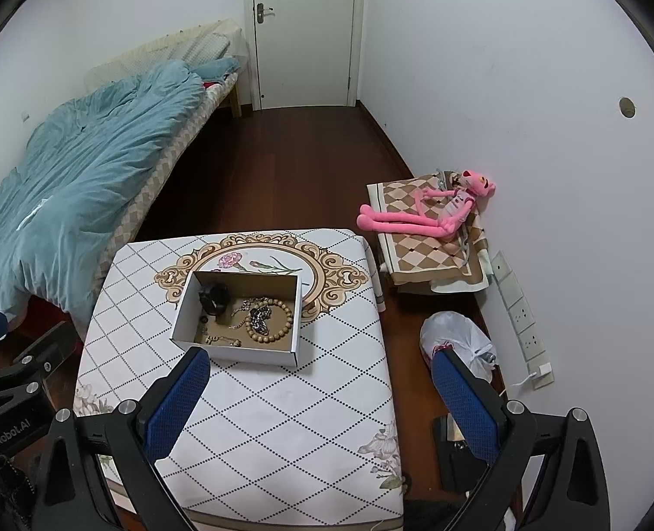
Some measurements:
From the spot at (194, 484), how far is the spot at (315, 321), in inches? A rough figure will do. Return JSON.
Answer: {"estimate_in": 13}
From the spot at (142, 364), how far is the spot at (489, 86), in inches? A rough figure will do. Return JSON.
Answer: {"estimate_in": 45}
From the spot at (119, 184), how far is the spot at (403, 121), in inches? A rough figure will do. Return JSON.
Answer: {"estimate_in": 56}
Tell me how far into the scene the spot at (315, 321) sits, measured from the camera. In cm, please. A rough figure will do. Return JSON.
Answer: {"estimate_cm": 42}
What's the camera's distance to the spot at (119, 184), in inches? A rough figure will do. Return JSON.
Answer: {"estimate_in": 20}
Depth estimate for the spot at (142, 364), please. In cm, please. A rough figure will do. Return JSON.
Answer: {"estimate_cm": 35}
